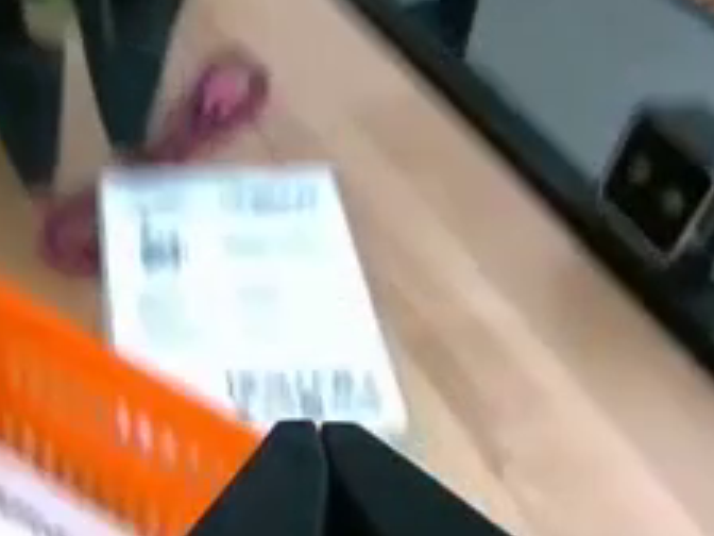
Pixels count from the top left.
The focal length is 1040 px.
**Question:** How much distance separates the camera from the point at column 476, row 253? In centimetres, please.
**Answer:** 40.1

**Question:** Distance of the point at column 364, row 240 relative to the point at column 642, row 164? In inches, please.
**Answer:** 4.0

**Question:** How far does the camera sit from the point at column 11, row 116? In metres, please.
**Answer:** 0.372

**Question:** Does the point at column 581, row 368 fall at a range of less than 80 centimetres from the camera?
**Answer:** yes

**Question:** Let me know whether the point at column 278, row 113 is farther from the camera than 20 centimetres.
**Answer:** yes

